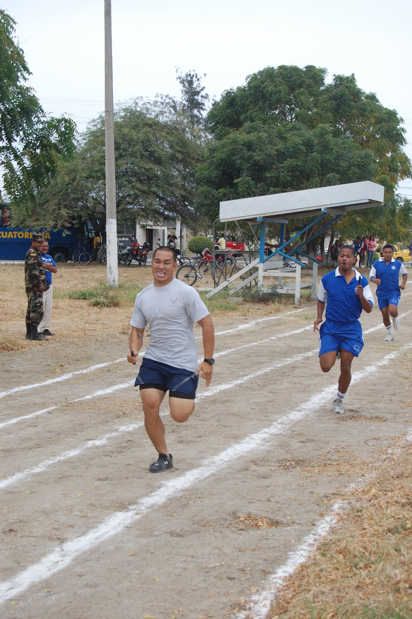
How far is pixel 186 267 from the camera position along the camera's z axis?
22359 mm

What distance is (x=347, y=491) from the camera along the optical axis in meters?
4.62

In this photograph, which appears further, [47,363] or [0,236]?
[0,236]

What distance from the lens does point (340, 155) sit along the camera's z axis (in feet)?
86.6

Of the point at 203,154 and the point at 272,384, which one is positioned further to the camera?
the point at 203,154

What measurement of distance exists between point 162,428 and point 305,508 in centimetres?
127

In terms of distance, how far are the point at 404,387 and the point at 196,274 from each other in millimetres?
14336

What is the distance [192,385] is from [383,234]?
2988 centimetres

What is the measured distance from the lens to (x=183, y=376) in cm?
490

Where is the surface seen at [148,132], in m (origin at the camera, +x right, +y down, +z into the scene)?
(-2.91, -8.98, 33.00)

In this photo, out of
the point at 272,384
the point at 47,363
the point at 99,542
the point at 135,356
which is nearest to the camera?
the point at 99,542

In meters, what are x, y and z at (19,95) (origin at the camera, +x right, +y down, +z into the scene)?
(-2.59, -2.97, 9.05)

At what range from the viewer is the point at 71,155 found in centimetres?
964

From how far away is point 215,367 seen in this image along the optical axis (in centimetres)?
939

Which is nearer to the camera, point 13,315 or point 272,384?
point 272,384

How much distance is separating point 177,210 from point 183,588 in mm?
32061

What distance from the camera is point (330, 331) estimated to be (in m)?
6.90

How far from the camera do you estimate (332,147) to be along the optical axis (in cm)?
2595

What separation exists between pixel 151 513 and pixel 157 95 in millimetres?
60213

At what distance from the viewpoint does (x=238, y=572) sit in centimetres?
352

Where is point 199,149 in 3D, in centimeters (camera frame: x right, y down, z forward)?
(-36, -873, 3538)

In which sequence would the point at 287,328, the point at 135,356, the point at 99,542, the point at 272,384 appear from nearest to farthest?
the point at 99,542, the point at 135,356, the point at 272,384, the point at 287,328

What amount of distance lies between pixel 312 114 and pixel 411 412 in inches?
988
